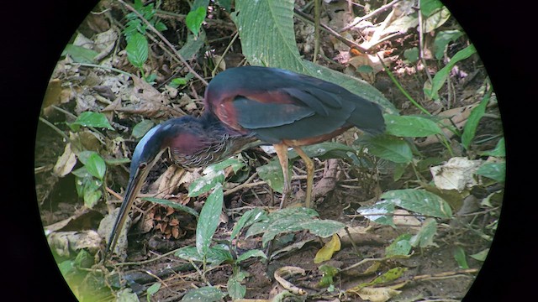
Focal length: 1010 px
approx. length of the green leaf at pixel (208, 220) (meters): 0.10
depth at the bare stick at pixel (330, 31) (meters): 1.34
